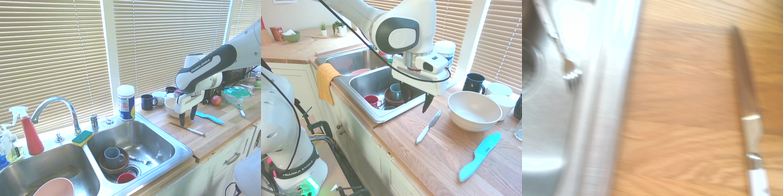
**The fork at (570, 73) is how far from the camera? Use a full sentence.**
The fork at (570, 73) appears at a camera distance of 23.0 cm.

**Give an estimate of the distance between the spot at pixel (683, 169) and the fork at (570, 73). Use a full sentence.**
The distance of the spot at pixel (683, 169) from the fork at (570, 73) is about 13.5 cm.

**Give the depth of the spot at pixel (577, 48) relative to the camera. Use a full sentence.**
The spot at pixel (577, 48) sits 23.2 cm from the camera.

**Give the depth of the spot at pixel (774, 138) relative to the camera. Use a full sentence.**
From where the picture was taken, the spot at pixel (774, 138) is about 22.6 cm away.

